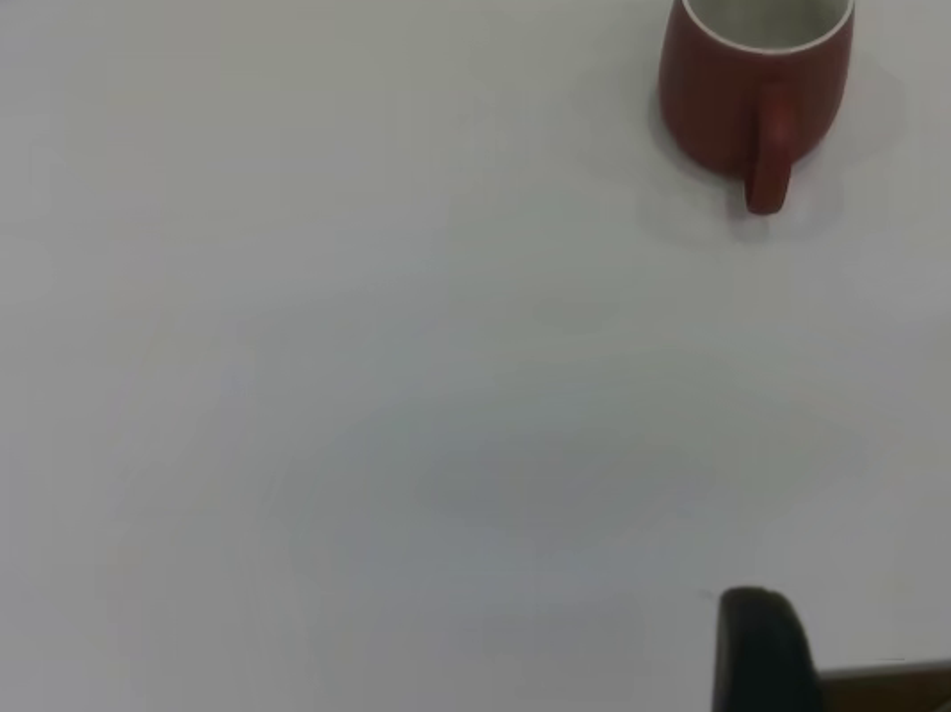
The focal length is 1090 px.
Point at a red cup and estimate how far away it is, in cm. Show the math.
Pixel: (755, 75)
Edge pixels: (659, 96), (843, 96)
Apparent size = 843 − 659 = 184 px
Actual size ≈ 9.2 cm
Distance from the camera = focal length × actual size ÷ apparent size = 1090 × 9.2 ÷ 184 = 54.5 cm
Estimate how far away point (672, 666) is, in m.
0.47
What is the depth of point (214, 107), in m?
0.59
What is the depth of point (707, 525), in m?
0.49
